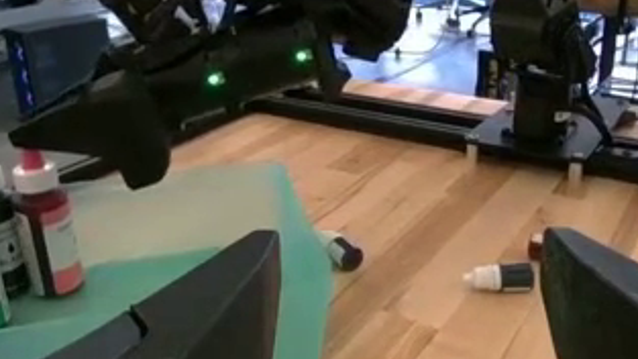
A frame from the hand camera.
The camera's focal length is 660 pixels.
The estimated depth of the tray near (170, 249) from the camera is 54 cm.
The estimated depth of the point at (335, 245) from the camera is 51 cm.
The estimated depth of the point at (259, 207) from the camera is 53 cm.
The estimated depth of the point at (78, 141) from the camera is 42 cm.
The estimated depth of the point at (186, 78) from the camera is 42 cm.
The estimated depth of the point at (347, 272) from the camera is 50 cm.
